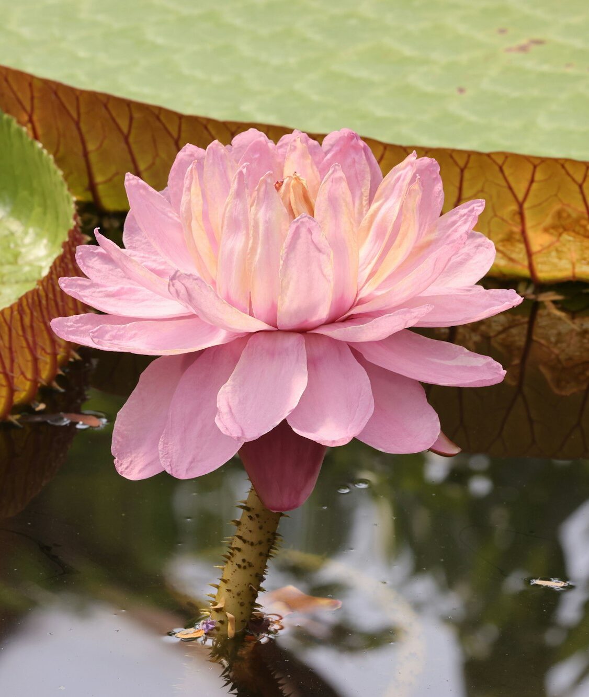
what is distance of the outer pink petal at (339, 237) to the camera
Options: 1158mm | 412mm | 690mm | 246mm
Answer:
690mm
How big is the floating debris at (552, 583) along its longest side?
Answer:
29mm
What does the thorny stem at (245, 567) measure across?
Options: 11mm | 46mm | 23mm
Answer:
23mm
Grasp planning: width of the floating debris at (552, 583)?
Answer:
7mm
is the pink water lily flower at (285, 307) thinner than 400mm across
Options: No | Yes
Answer:
Yes
